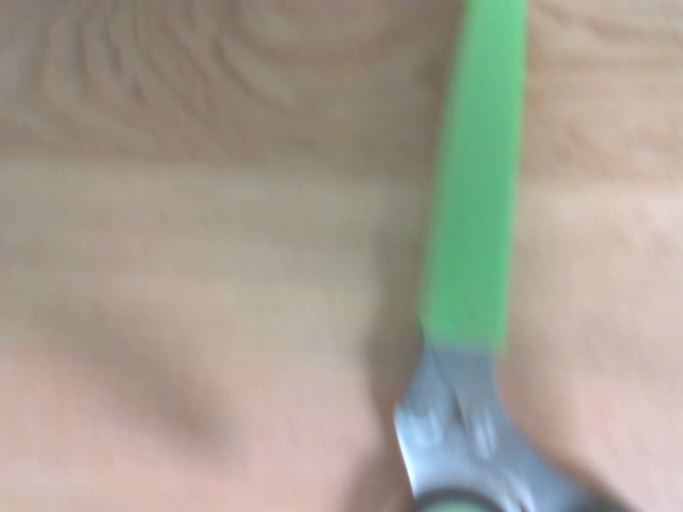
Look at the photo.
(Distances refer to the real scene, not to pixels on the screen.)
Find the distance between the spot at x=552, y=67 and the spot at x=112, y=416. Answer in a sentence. A straight line from the spot at x=552, y=67 to the spot at x=112, y=416 would be 6.3 in long.
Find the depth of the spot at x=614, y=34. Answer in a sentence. From where the picture was taken, the spot at x=614, y=34 is about 7.4 in away.
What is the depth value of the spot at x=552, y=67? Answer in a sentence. The spot at x=552, y=67 has a depth from the camera of 7.4 in.
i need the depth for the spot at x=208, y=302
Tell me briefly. The depth at the spot at x=208, y=302 is 7.4 in.
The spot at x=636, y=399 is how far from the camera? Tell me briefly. The depth at the spot at x=636, y=399 is 7.1 in.
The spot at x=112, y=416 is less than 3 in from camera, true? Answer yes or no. no
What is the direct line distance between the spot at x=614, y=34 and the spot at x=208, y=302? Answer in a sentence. The actual distance between the spot at x=614, y=34 and the spot at x=208, y=302 is close to 5.5 in.
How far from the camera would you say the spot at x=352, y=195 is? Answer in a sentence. The camera is separated from the spot at x=352, y=195 by 7.4 in.
